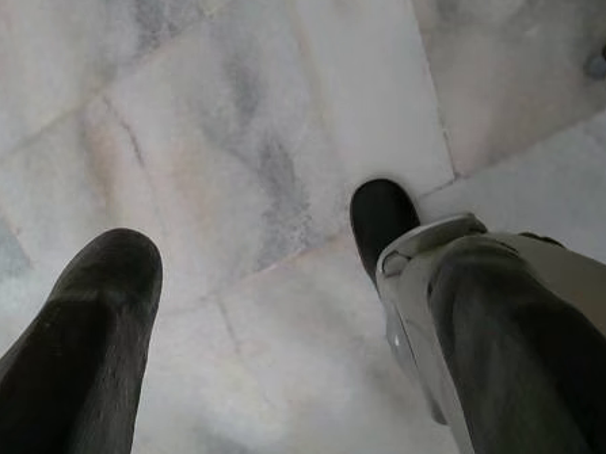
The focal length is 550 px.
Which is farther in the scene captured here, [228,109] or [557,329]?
[228,109]

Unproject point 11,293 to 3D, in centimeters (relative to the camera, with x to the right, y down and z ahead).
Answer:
(-38.1, 8.6, 67.4)

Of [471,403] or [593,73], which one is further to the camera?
[593,73]

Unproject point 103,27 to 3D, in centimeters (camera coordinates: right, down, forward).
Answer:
(-23.3, -23.2, 61.8)

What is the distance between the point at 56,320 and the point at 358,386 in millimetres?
603

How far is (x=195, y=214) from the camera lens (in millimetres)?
632

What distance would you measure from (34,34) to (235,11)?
247 millimetres

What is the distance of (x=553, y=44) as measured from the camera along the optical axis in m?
0.57

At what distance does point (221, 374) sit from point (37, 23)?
1.564ft

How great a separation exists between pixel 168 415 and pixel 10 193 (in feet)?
1.14

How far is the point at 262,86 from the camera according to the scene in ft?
1.99

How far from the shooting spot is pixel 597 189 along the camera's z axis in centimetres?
58.6

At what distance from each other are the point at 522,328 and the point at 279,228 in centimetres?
55.3

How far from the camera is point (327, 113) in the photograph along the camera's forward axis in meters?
0.60

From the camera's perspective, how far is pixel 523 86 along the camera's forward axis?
1.907ft

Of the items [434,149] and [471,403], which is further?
[434,149]

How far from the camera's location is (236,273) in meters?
0.64

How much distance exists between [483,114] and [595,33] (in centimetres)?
13.0

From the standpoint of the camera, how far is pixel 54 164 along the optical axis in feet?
2.12

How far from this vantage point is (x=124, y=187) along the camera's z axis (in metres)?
0.64

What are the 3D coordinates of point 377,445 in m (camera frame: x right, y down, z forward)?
(0.087, 0.258, 0.640)
